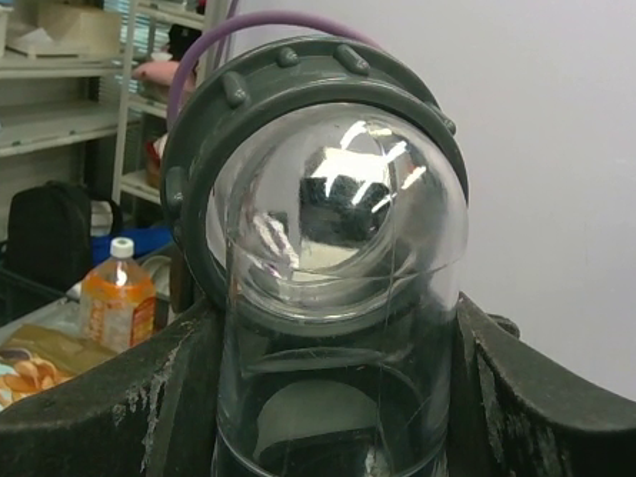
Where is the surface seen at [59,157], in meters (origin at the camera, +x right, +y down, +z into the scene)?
(-1.229, -0.386, 2.749)

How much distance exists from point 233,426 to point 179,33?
2583mm

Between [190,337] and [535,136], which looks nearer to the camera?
[190,337]

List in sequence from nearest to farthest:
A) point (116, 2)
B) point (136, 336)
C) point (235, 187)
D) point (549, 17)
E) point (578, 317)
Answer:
point (235, 187) < point (549, 17) < point (578, 317) < point (136, 336) < point (116, 2)

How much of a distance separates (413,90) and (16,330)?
2.957 ft

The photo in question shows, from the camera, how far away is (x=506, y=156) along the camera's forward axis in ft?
1.999

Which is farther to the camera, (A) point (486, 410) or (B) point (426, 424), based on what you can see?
(B) point (426, 424)

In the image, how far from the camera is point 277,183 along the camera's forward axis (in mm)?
106

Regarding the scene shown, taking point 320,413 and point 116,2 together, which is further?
point 116,2

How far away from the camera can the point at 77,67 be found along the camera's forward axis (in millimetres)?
2391

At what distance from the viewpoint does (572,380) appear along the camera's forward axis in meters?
0.082

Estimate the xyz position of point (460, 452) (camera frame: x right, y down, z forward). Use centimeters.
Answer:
(2.8, 4.2, 11.0)

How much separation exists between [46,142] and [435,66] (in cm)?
221.1

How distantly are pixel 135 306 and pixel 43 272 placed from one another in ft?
4.911

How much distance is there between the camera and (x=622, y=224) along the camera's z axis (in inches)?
22.69

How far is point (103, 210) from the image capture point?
2462 millimetres

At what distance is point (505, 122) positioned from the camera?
23.68 inches

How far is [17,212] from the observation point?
2172mm

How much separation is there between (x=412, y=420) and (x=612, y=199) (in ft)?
1.829

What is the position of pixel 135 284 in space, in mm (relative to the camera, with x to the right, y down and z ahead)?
(-271, 69, 858)

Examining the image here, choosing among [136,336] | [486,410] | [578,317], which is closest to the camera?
[486,410]

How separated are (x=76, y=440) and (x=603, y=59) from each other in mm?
617

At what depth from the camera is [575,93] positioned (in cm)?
56.7
